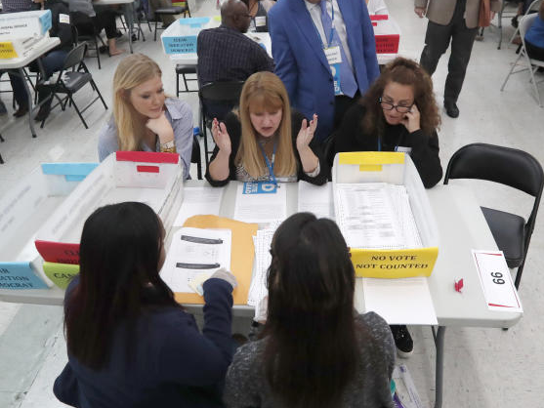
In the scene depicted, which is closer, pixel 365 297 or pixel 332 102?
pixel 365 297

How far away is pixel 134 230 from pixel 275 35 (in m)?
1.75

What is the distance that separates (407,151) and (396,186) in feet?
0.97

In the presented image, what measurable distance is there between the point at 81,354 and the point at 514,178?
6.45ft

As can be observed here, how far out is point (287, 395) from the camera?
1124 mm

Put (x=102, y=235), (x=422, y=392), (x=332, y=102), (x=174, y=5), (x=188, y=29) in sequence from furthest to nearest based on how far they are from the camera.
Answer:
(x=174, y=5), (x=188, y=29), (x=332, y=102), (x=422, y=392), (x=102, y=235)

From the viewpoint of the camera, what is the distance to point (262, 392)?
3.87 ft

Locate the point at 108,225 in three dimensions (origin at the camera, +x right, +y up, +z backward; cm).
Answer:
(-38, -5, -102)

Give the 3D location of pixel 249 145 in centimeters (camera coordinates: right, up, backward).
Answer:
(-10, 27, -198)

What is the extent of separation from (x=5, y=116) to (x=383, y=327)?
4.73 meters

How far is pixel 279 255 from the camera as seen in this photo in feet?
3.35

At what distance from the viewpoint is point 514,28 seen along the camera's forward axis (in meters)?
6.04

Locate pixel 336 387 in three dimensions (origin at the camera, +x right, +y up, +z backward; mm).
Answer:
(155, -442, -1111)

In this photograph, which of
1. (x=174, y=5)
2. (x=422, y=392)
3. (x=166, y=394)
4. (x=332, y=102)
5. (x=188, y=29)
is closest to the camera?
(x=166, y=394)

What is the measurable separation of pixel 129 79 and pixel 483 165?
5.77 feet

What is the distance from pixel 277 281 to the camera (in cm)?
105

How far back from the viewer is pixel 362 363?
1136mm

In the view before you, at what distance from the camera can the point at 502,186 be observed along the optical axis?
3228mm

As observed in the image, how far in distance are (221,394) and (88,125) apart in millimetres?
3656

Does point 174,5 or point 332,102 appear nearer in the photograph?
point 332,102

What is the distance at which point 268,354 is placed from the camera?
112cm

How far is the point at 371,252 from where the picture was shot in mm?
1431

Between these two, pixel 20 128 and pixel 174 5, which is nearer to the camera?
pixel 20 128
